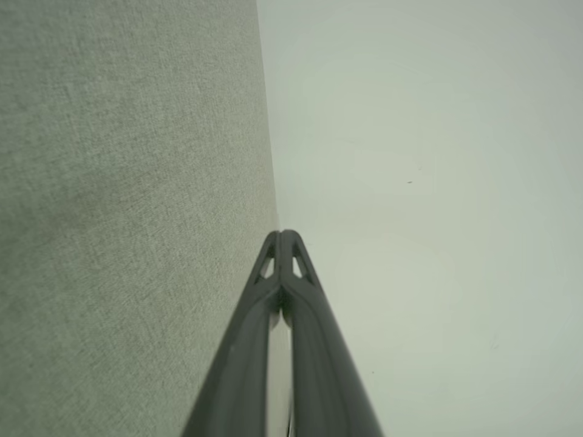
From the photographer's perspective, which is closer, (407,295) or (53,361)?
(53,361)

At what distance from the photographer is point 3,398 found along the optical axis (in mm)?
82

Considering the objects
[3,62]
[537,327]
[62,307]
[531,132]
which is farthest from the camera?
[537,327]

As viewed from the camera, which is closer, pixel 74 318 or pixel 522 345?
pixel 74 318

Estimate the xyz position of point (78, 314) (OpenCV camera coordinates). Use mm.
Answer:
(-85, 38, 108)

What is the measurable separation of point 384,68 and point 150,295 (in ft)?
1.47

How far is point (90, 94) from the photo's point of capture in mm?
113

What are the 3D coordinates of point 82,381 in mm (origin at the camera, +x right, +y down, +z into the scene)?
(-85, 67, 109)

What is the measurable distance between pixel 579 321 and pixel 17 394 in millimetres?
739

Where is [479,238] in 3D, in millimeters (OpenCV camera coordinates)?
(297, 33, 474)

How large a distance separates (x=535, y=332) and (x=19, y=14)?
2.378 feet

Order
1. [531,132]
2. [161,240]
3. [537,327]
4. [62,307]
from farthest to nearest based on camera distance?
[537,327] → [531,132] → [161,240] → [62,307]

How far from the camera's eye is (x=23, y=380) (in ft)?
0.29

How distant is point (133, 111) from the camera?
139 mm

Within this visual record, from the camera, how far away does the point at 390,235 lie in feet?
1.51

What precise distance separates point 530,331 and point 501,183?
0.922 feet

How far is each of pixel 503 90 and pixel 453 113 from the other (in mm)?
72

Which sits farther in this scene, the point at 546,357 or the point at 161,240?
the point at 546,357

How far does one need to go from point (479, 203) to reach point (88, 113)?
0.51 meters

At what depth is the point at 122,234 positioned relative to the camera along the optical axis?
0.433 ft

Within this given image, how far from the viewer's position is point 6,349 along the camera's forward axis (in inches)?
3.29

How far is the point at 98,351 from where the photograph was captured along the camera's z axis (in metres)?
0.12

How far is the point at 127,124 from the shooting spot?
0.14 meters
